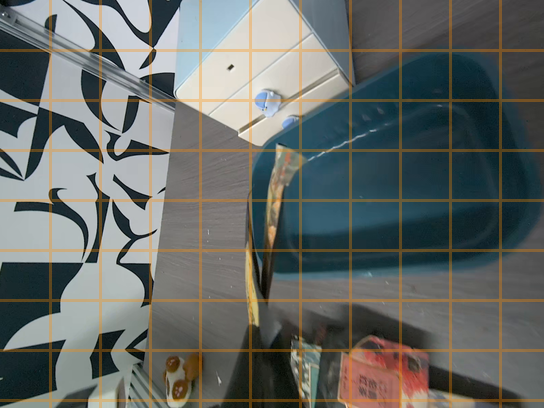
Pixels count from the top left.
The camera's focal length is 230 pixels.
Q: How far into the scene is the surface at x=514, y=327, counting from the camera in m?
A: 0.176 metres
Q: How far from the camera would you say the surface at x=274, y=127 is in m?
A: 0.342 metres
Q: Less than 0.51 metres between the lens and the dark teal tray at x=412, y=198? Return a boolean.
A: true
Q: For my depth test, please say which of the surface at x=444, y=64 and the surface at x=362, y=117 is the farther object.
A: the surface at x=362, y=117
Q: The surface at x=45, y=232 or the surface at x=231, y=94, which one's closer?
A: the surface at x=231, y=94
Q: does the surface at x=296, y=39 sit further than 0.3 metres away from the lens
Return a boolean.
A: false
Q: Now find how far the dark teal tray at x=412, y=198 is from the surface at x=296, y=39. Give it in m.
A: 0.185 metres
